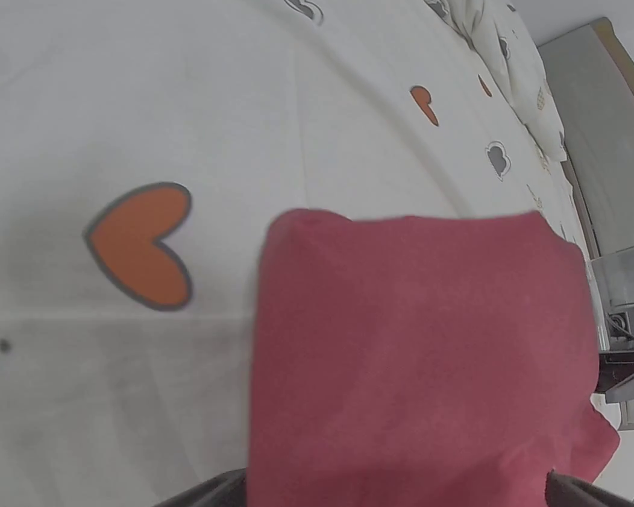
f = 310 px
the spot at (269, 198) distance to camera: 0.131 m
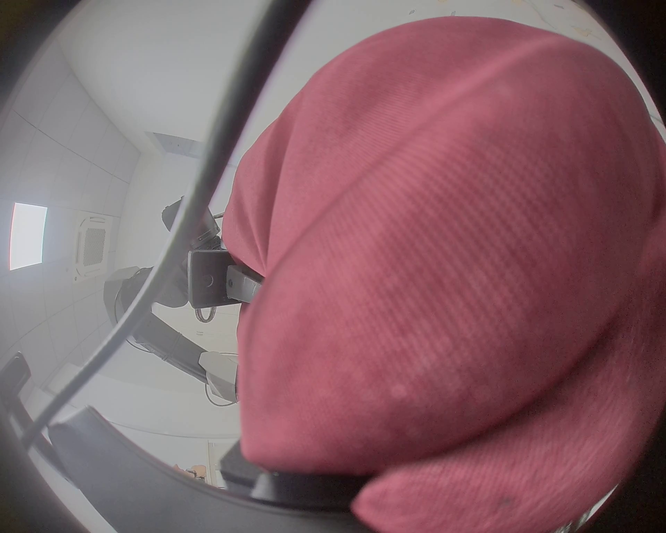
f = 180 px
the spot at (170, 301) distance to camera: 0.205 m
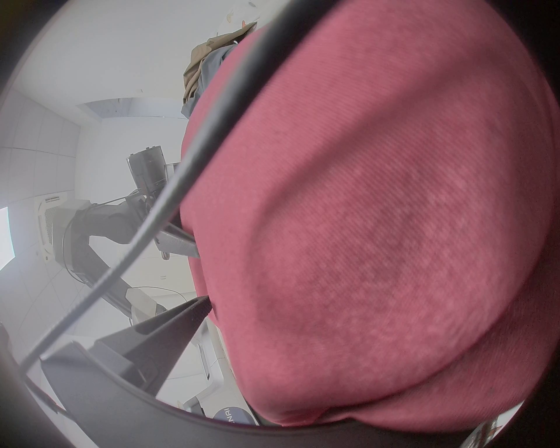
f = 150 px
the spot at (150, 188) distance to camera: 0.171 m
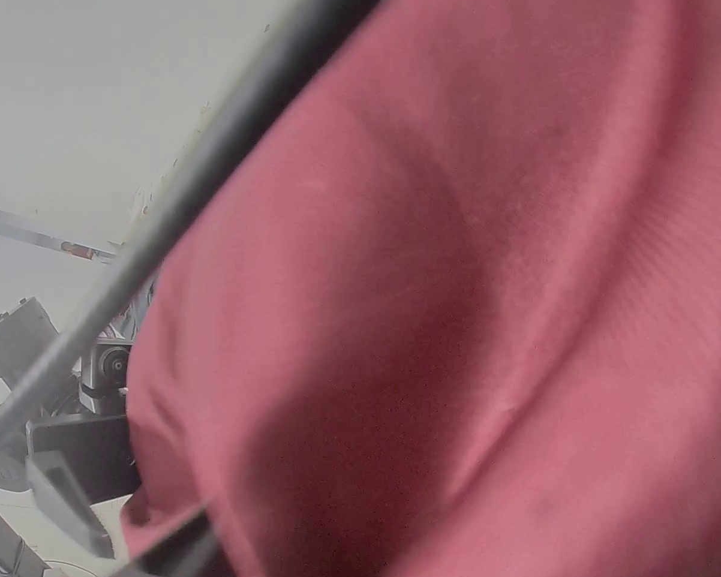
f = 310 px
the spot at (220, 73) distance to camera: 0.909 m
